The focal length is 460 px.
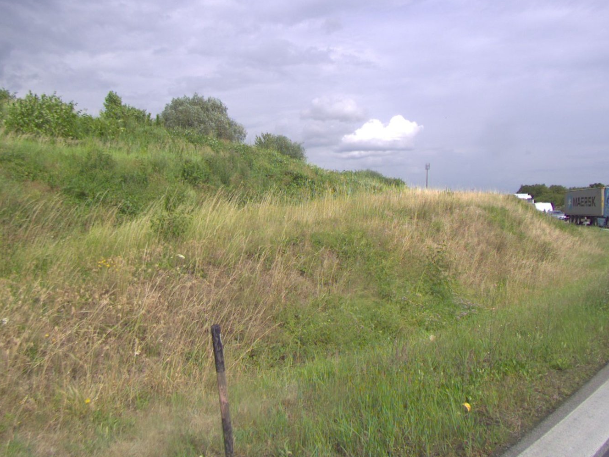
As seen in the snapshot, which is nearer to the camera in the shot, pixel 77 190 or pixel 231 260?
pixel 231 260

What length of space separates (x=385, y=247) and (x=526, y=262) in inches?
238

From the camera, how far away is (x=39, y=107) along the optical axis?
611 inches

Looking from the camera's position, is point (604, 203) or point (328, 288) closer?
point (328, 288)

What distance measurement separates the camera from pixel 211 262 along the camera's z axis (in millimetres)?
7006

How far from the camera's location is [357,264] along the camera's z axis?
894 centimetres

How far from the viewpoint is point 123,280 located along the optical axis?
5266 millimetres

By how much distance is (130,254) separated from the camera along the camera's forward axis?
6.57 meters

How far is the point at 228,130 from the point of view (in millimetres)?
72800

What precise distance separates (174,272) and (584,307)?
21.1 feet

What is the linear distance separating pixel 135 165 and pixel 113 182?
163cm

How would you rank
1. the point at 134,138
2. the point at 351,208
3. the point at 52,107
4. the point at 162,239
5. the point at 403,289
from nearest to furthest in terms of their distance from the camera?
1. the point at 162,239
2. the point at 403,289
3. the point at 351,208
4. the point at 52,107
5. the point at 134,138

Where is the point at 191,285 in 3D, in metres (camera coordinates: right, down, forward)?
(-1.54, 0.75, 6.13)

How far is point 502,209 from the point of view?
2034 cm

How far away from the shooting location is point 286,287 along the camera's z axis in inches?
286

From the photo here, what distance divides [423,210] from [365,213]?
2.52 meters

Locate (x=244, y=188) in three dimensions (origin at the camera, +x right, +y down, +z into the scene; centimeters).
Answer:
(-223, -143, 1674)

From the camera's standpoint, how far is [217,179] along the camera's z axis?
16.8 meters

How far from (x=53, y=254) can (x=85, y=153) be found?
8.35 metres

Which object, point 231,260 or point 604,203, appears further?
point 604,203

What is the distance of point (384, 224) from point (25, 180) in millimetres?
9264

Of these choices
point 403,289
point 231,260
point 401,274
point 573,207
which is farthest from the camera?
point 573,207

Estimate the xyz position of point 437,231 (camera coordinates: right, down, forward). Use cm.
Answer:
(379, 6, 1351)
